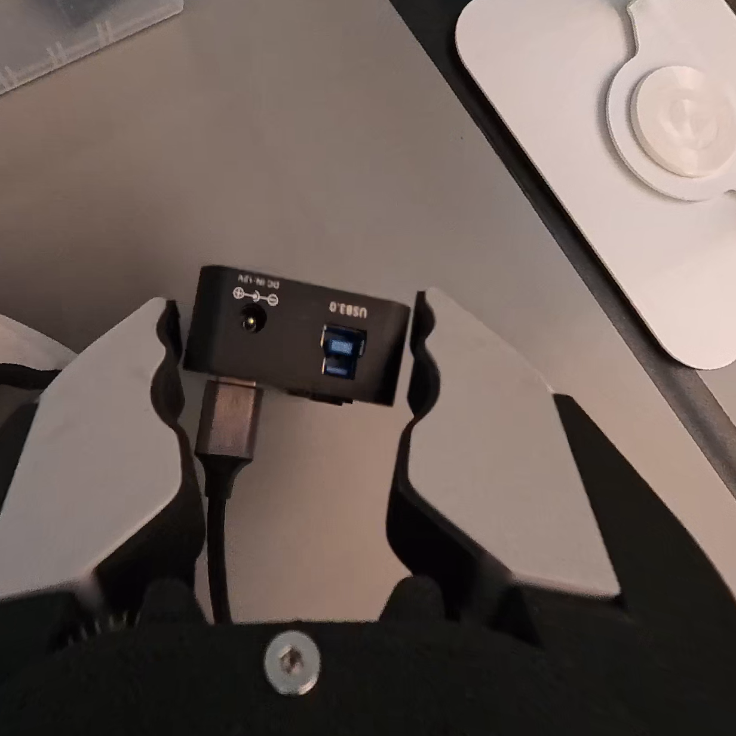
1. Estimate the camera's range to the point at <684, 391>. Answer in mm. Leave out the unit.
266
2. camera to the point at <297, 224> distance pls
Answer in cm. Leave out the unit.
21.5
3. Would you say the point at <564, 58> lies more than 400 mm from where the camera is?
no
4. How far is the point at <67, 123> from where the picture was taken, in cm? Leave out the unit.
18.8
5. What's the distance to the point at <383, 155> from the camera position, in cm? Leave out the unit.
23.0
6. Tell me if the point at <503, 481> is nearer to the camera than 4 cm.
no
